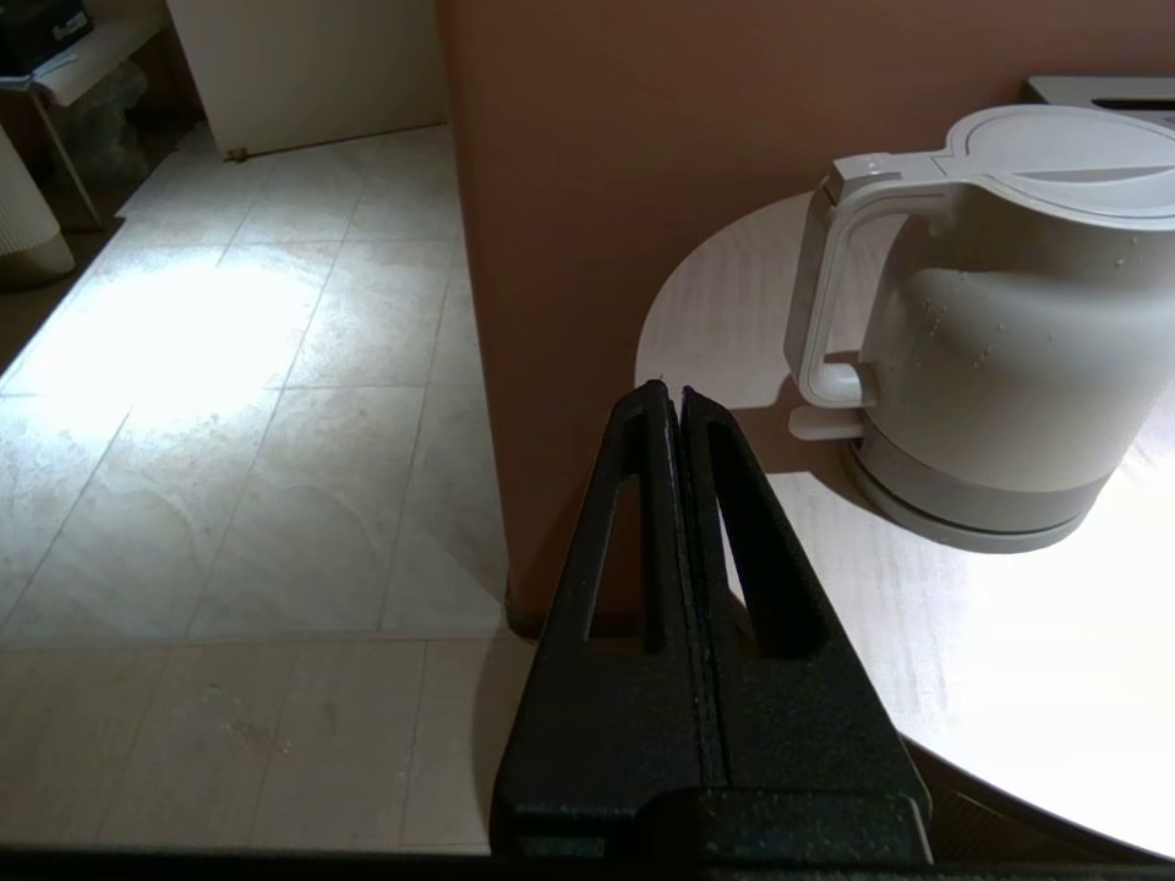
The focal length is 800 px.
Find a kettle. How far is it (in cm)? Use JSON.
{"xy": [1069, 206], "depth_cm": 31.4}
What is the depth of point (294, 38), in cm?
220.1
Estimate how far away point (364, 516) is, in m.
1.390
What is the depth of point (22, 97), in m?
1.834
